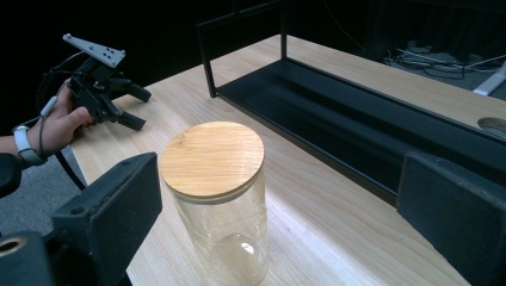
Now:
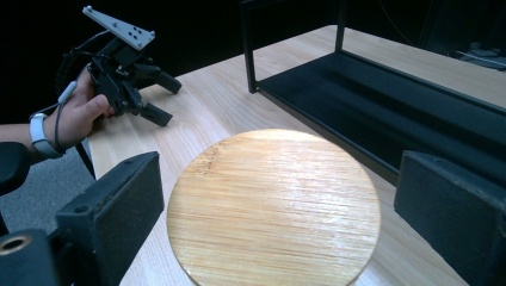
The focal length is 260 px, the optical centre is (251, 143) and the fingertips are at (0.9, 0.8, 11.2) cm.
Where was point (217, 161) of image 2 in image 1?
[185, 141]
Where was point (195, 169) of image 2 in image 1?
[167, 149]
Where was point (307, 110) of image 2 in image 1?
[258, 109]
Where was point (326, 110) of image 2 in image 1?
[273, 109]
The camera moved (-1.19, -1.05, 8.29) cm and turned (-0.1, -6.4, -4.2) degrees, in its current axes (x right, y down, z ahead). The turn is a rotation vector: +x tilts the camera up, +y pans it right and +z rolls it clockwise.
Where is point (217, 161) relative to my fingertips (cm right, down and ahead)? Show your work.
In image 1: (185, 141)
Lens distortion: small
With the camera's turn undone = (185, 141) rotated by (0.1, 6.4, 4.2) degrees = (215, 137)
Shift in y = 137 - 161 = -24 px
Pixels from centre = 137 - 143 = -6 px
Depth = (focal length · move down - pixels from centre · move ahead) / shift = (260 · (-1.05) - (-6) · 8.29) / (-24) = (-273 - (-49.74)) / (-24) = -223.26 / (-24) = 9.3 cm
Right of the camera = (x - centre x) · depth / focal length = (217 - 251) · 9.3 / 260 = -1.2 cm
Down from the camera = (y - centre y) · depth / focal length = (161 - 143) · 9.3 / 260 = 0.6 cm
Offset = (right, down, depth) - fingertips = (-1.2, 0.6, 9.3) - (0.9, 0.8, 11.2) = (-2.1, -0.2, -1.9) cm
If I closed now, would that point be between the fingertips? maybe
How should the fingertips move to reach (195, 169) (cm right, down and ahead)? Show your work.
In image 1: (167, 149)
Lens distortion: small, but the parallax is too slight for a reliable depth
Estimated depth ≈ 9.7 cm
Right of the camera = (x - centre x) · depth / focal length = (195 - 251) · 9.7 / 260 = -2.1 cm
Down from the camera = (y - centre y) · depth / focal length = (169 - 143) · 9.7 / 260 = 1.0 cm
Offset = (right, down, depth) - fingertips = (-2.1, 1.0, 9.7) - (0.9, 0.8, 11.2) = (-3.0, 0.2, -1.5) cm
If I closed now, would that point be between the fingertips? maybe
